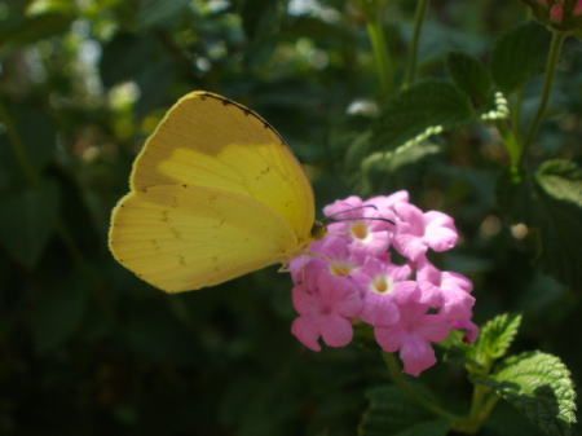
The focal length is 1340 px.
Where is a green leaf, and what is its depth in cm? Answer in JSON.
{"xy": [419, 113], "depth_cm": 18.6}
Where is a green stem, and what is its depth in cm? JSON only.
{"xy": [546, 88], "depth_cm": 18.0}
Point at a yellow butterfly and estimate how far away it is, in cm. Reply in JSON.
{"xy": [210, 197], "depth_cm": 17.1}
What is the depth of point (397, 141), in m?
0.186
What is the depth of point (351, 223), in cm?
17.8
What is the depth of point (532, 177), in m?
0.188
